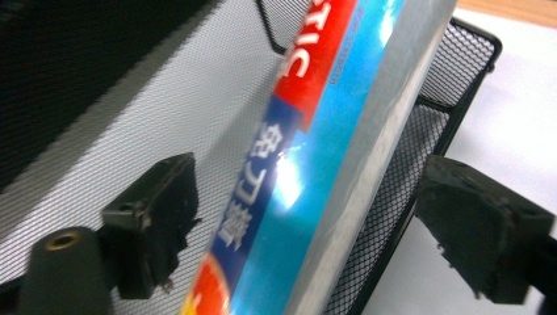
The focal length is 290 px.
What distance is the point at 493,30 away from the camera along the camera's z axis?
0.773 ft

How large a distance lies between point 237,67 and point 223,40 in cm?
4.3

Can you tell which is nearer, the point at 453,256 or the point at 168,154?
the point at 453,256

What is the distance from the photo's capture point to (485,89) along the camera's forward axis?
217mm

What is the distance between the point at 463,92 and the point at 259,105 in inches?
6.25

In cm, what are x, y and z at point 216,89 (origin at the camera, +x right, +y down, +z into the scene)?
(-6.1, -6.7, 28.2)

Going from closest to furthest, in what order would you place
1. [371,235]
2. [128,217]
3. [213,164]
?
[128,217] < [371,235] < [213,164]

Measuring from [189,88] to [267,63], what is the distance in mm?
83

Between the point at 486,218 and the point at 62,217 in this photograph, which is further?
the point at 62,217

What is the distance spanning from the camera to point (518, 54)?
0.22 meters

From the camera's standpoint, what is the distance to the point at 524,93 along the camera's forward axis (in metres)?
0.21

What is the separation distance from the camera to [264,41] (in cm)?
29.0

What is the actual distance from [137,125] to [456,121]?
0.902ft

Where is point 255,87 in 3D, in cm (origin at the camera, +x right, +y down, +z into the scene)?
(-2.1, -6.7, 27.2)

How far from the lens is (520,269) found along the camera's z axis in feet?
0.21

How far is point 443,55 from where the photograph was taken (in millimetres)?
174

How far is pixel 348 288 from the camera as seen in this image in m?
0.18
